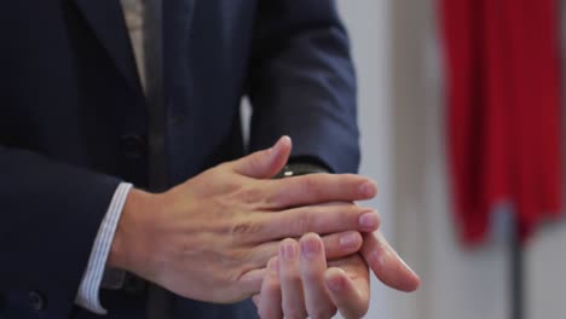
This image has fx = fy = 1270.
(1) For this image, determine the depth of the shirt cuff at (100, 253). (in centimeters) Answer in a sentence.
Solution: The distance from the camera to the shirt cuff at (100, 253) is 88.8 cm.
